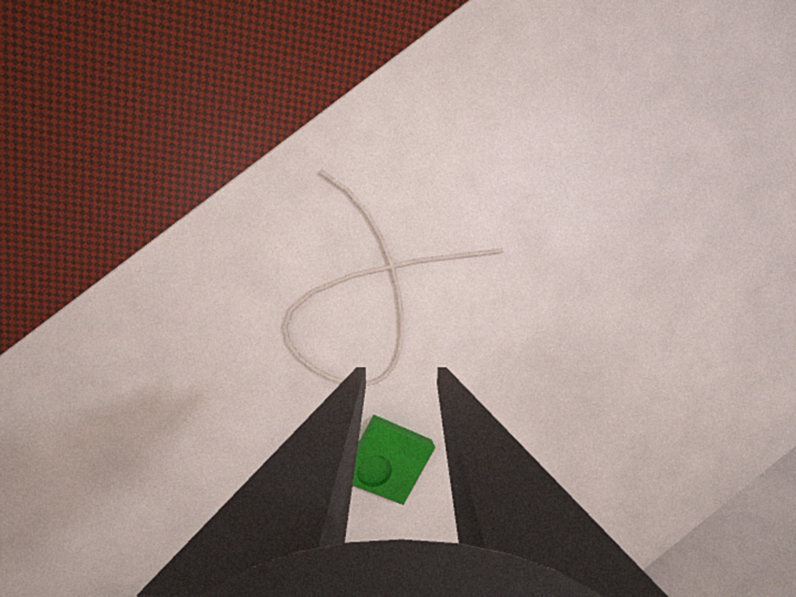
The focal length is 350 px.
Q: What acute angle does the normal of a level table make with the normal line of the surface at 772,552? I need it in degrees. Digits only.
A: 90
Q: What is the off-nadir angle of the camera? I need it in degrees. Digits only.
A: 12
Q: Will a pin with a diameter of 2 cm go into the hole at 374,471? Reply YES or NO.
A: YES
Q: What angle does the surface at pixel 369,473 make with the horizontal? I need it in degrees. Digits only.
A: 0
